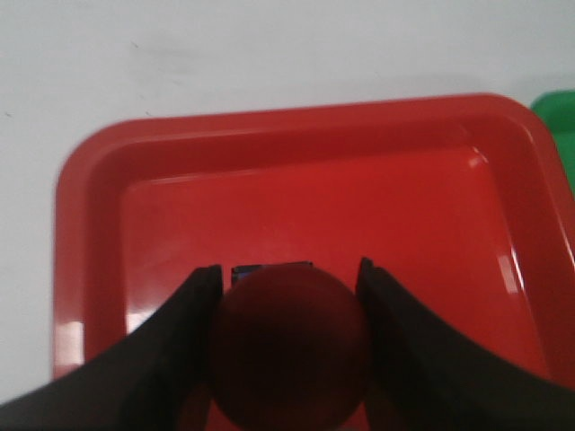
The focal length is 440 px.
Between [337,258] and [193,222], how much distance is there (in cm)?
8.2

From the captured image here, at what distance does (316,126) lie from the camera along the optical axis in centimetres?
23.4

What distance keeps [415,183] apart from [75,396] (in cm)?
23.4

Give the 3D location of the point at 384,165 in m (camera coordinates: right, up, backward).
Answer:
(0.058, 0.018, -0.267)

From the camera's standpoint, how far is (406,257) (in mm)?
253

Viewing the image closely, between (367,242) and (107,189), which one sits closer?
(107,189)

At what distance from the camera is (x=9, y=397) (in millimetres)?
202

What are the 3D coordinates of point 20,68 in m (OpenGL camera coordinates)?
(-0.151, 0.071, -0.249)

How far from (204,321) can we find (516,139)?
0.22m

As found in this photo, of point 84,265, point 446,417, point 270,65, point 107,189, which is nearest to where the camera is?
point 446,417

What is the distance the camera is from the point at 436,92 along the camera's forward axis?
0.945ft

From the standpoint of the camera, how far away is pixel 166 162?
0.760ft

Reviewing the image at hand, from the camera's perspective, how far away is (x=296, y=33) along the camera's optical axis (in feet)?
0.94

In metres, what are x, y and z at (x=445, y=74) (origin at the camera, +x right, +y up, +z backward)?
(0.104, 0.080, -0.293)

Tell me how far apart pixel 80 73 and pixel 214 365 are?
0.22 m

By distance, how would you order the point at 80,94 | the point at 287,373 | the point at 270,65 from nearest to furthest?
the point at 287,373 < the point at 80,94 < the point at 270,65

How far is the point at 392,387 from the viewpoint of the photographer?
0.287 ft

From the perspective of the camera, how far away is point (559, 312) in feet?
0.78

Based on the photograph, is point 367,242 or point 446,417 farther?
point 367,242

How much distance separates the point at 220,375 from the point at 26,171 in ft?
0.63

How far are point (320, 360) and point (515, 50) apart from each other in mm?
294

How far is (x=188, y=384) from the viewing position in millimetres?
89

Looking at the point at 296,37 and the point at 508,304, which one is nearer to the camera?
the point at 508,304
